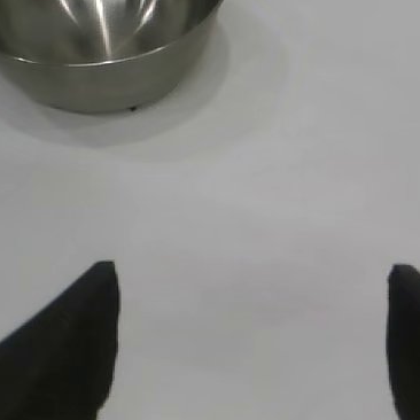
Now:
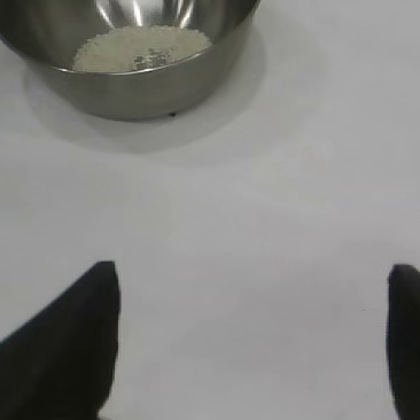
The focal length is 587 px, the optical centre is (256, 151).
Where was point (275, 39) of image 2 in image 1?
[239, 36]
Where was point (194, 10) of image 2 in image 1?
[157, 4]
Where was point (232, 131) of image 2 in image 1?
[193, 127]
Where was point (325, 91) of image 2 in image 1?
[287, 89]
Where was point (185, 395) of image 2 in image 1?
[139, 391]
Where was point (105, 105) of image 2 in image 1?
[63, 96]
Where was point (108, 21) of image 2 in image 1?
[68, 11]
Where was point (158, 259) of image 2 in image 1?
[115, 254]
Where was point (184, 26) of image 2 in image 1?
[146, 20]
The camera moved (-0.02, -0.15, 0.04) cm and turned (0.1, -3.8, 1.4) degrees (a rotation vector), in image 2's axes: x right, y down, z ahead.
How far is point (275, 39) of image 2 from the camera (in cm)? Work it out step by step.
Match in image 1: (239, 36)
Lens distortion: small
Without the rotation = (239, 36) rotated by (-0.1, 3.8, -1.4) degrees = (275, 37)
Parallax in y = 37 − 39 = -2 px, too small to triangulate
Depth by eye ≈ 54.5 cm
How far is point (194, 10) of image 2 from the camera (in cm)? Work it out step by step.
Match in image 1: (157, 4)
Lens distortion: small
Without the rotation = (157, 4) rotated by (-0.1, 3.8, -1.4) degrees = (193, 8)
Parallax in y = 8 − 10 = -2 px, too small to triangulate
Depth by eye ≈ 55.2 cm
